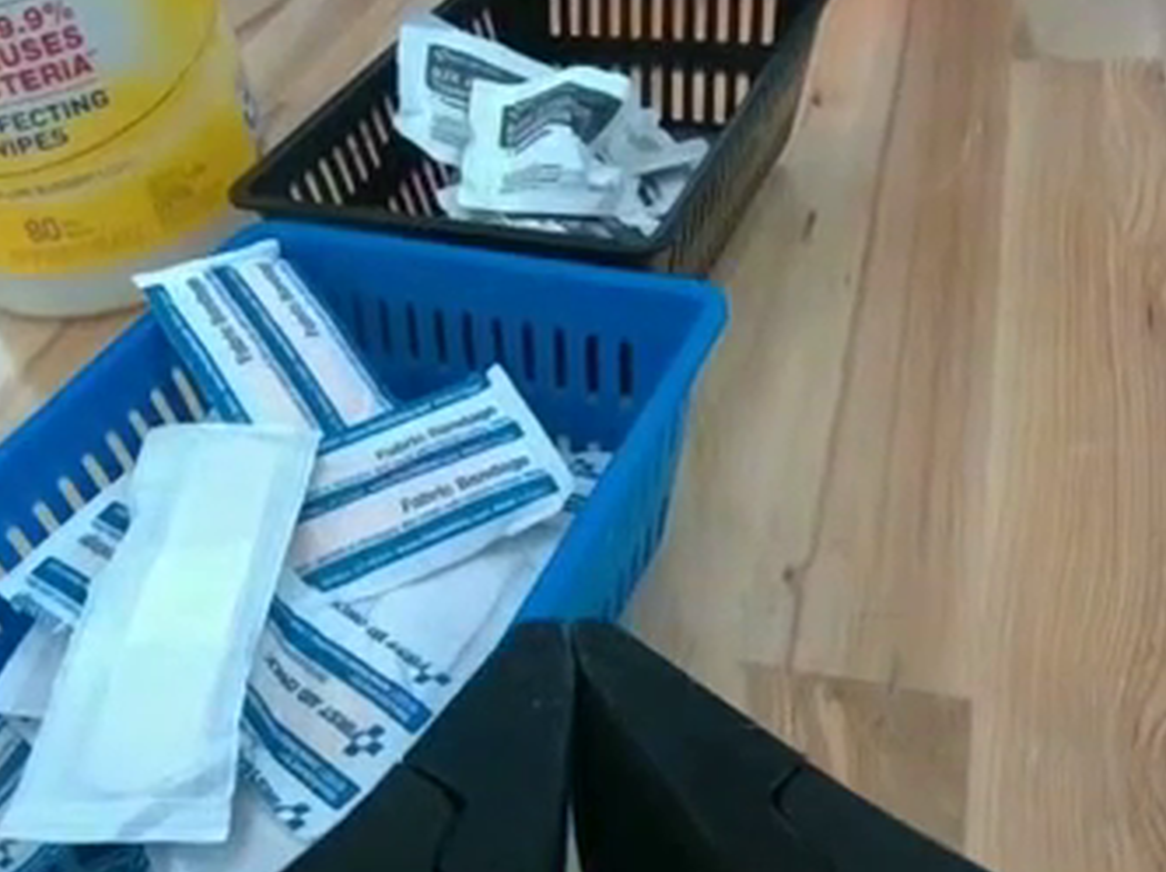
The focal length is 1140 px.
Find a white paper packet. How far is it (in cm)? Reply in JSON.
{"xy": [439, 481], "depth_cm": 22.4}
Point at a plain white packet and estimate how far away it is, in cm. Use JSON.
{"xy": [127, 772], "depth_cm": 18.2}
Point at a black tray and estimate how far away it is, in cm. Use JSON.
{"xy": [695, 26], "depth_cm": 35.1}
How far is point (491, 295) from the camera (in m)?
0.235
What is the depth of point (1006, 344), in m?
0.284
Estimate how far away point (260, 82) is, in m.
0.478
